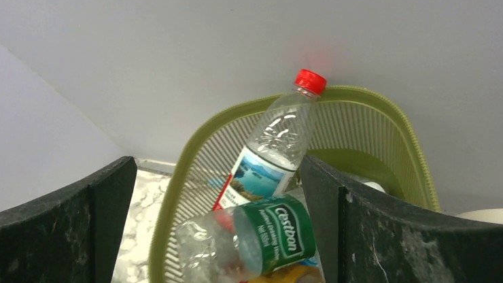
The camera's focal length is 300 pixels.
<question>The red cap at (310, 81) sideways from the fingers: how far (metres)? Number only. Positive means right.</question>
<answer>0.092</answer>
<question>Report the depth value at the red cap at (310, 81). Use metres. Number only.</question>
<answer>0.305</answer>
